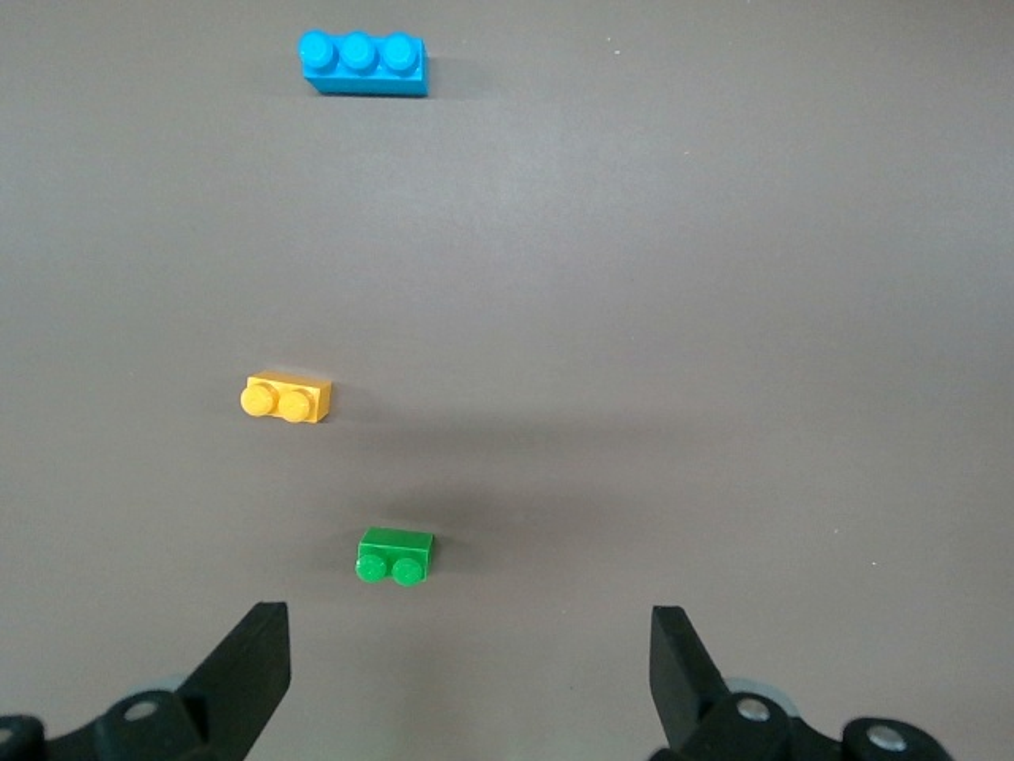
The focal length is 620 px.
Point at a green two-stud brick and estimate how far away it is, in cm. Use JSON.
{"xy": [393, 558], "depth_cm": 54.2}
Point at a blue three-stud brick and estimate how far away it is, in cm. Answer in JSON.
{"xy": [365, 62], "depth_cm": 46.5}
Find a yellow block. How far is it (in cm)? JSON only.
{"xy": [285, 397], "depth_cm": 51.4}
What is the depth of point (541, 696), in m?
0.62
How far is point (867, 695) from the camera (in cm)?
62.4
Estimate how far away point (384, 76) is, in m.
0.48
